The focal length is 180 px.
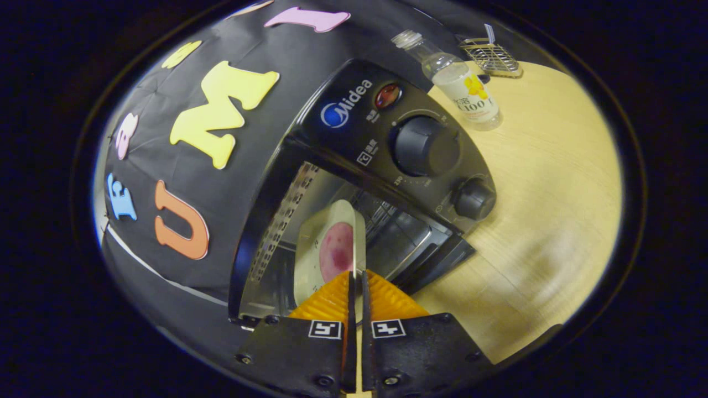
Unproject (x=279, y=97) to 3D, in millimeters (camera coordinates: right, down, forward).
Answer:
(-218, -348, 389)

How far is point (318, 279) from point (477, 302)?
17.2cm

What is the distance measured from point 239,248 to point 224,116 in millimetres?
524

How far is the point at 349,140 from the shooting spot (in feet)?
0.239

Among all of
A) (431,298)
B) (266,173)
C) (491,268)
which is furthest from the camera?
(431,298)

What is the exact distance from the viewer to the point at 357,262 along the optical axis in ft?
0.431

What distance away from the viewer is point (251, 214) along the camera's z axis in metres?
0.093

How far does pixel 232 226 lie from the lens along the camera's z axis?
1.606 ft

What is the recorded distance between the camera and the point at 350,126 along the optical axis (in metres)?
0.069

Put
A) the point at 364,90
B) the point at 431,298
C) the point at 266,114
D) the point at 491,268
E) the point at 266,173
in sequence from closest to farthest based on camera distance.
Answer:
the point at 364,90 → the point at 266,173 → the point at 491,268 → the point at 431,298 → the point at 266,114

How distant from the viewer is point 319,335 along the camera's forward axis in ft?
0.170

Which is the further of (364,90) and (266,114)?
(266,114)

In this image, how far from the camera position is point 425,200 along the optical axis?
10.5 cm

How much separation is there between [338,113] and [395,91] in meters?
0.029

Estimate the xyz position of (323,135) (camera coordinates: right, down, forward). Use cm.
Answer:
(-1.3, -3.2, 6.9)

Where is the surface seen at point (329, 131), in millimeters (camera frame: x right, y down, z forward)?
(-11, -34, 68)

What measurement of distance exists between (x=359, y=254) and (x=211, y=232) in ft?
2.025

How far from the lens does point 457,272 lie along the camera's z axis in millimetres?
155

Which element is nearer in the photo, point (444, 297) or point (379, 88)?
point (379, 88)

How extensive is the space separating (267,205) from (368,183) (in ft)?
0.190

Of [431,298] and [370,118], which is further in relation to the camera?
[431,298]

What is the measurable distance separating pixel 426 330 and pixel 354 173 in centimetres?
8.9

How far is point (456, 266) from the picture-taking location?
161mm
